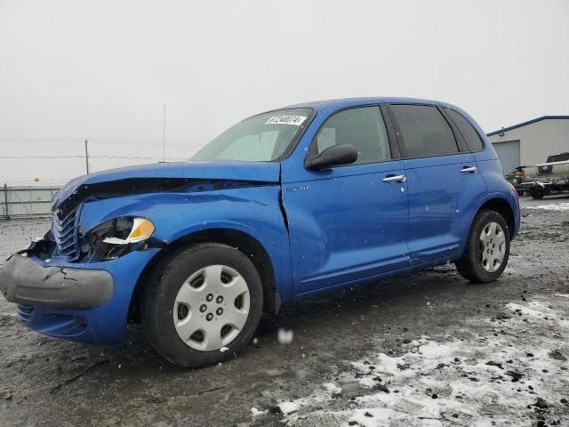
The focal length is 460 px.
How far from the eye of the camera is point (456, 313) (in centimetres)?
364

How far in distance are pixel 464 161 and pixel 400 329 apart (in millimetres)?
1788

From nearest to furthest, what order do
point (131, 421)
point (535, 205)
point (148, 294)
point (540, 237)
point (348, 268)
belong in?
point (131, 421)
point (148, 294)
point (348, 268)
point (540, 237)
point (535, 205)

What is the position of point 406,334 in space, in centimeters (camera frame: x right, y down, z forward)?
(85, 83, 320)

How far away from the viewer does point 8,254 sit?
311 inches

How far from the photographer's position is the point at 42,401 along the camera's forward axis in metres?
2.41

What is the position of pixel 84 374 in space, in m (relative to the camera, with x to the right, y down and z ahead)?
(-1.19, 0.96, 2.74)

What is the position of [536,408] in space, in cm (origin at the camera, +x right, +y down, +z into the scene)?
(115, 89, 211)

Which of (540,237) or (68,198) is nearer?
(68,198)

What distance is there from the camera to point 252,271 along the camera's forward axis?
9.30 ft

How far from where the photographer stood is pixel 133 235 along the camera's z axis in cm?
250

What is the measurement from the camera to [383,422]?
2.02 metres

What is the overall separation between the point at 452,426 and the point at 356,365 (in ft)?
2.51

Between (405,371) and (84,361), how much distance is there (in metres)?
1.99

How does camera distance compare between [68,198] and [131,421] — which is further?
[68,198]

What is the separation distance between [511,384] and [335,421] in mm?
973

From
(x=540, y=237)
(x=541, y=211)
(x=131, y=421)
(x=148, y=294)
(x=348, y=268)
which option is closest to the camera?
(x=131, y=421)

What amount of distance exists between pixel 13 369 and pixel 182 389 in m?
1.22

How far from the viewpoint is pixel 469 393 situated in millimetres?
2270

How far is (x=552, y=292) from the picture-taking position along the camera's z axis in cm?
419

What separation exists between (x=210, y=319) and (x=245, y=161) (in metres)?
1.16

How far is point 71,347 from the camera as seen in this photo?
10.7 ft

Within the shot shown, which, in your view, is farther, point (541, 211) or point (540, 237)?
point (541, 211)
